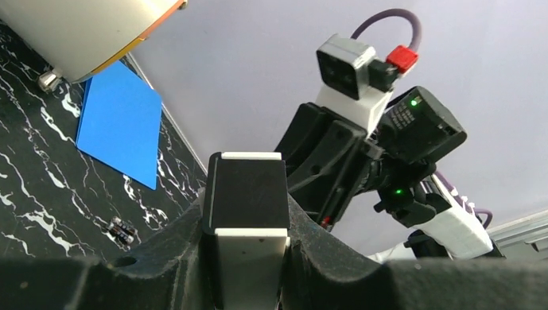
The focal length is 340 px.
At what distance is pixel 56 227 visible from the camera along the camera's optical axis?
379 mm

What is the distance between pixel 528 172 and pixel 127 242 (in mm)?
827

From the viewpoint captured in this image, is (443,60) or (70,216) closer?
(70,216)

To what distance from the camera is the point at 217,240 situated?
0.087 m

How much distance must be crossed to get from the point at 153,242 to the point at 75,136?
1.500ft

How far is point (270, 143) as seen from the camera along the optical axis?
81.9 centimetres

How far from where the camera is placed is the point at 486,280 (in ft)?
0.112

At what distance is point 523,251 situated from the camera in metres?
0.855

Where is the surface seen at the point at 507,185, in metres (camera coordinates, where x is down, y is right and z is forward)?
(0.069, 0.524, 0.798)

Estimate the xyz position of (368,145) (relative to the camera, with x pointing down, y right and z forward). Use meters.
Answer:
(-0.008, 0.072, 0.270)

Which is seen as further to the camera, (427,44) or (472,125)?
(472,125)

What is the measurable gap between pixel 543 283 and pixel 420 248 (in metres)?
0.604

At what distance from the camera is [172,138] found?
0.709 metres

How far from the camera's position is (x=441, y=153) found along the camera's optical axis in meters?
0.348

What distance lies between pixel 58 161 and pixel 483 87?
0.772 metres

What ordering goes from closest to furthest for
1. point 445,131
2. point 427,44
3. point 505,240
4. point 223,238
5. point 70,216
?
point 223,238 < point 445,131 < point 70,216 < point 427,44 < point 505,240

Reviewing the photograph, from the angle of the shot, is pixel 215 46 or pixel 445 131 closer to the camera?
pixel 445 131

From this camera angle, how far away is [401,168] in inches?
14.36

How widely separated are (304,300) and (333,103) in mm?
248

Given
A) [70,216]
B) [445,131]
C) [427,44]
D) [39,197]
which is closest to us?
[445,131]

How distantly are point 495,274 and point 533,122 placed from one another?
87.0 centimetres

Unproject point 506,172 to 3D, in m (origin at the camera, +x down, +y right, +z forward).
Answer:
(0.040, 0.512, 0.785)

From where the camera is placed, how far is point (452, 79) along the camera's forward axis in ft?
2.346
